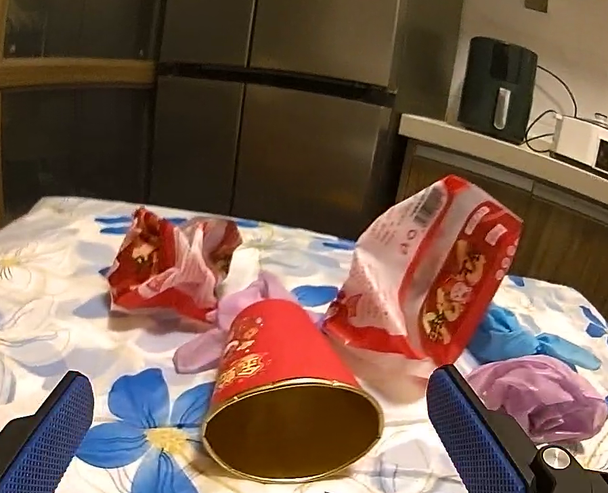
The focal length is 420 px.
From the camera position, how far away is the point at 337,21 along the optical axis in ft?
2.66

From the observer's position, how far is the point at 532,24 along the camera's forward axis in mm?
1135

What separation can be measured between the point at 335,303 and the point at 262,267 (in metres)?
0.11

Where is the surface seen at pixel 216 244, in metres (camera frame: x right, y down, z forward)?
(-0.060, -0.002, 0.279)

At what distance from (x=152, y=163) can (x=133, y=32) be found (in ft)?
1.45

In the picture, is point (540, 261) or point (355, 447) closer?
point (355, 447)

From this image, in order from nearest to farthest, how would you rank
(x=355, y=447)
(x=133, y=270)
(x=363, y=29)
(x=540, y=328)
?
(x=355, y=447), (x=133, y=270), (x=540, y=328), (x=363, y=29)

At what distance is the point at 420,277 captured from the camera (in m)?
0.28

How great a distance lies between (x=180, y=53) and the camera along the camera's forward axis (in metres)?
1.05

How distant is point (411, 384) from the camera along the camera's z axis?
25.9cm

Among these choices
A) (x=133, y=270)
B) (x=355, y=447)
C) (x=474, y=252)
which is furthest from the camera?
(x=474, y=252)

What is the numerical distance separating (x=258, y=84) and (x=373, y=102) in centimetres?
29.4

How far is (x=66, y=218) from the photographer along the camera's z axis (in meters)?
0.42

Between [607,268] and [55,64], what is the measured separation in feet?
4.76

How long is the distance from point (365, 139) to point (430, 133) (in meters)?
0.17

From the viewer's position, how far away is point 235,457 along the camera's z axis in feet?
0.56

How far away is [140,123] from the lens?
1.22 metres

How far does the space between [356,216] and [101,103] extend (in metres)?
0.81

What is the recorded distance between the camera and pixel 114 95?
1.09m

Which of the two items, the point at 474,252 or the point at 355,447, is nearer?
the point at 355,447

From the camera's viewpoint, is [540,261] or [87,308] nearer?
[87,308]

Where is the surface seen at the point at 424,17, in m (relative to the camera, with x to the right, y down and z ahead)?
(0.311, -0.568, 0.885)

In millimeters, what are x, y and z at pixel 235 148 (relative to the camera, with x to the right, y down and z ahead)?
(-173, -253, 1032)
